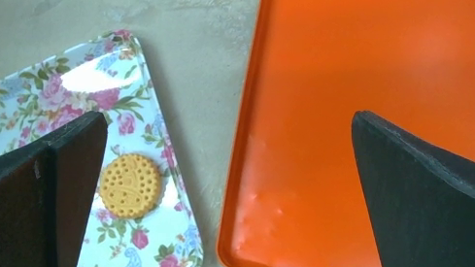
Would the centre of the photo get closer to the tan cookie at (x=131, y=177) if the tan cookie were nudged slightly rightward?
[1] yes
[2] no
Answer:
1
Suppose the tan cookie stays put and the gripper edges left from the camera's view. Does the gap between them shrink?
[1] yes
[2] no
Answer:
1
